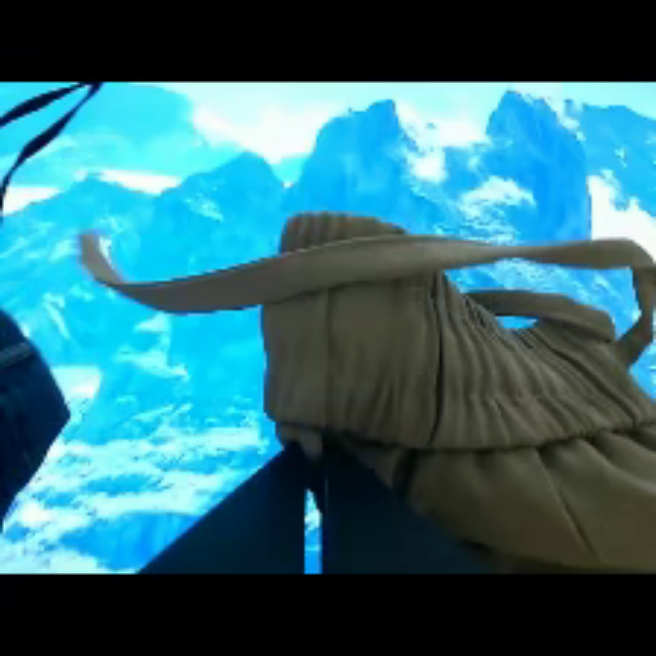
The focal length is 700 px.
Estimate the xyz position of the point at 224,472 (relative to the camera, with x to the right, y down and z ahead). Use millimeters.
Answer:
(-53, 86, 454)

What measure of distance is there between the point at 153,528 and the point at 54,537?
0.199 feet

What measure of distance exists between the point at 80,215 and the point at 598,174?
36.7 cm

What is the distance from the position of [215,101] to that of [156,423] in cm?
23.1

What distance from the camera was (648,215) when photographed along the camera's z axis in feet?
1.65

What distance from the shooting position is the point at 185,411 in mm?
457

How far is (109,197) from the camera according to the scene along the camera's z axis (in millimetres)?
482

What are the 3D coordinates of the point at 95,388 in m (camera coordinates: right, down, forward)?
(-0.137, 0.032, 0.455)

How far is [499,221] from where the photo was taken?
495 mm

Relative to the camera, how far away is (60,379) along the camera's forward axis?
0.45 m

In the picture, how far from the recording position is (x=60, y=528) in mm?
437

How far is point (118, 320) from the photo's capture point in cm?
46.5

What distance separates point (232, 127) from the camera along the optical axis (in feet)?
1.63

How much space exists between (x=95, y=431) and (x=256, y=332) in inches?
4.80

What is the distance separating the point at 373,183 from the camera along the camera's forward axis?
49.6 cm

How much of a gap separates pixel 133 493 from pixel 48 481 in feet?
0.17

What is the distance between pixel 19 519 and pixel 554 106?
464 millimetres

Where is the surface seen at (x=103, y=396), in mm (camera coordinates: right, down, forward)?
(-131, 37, 455)
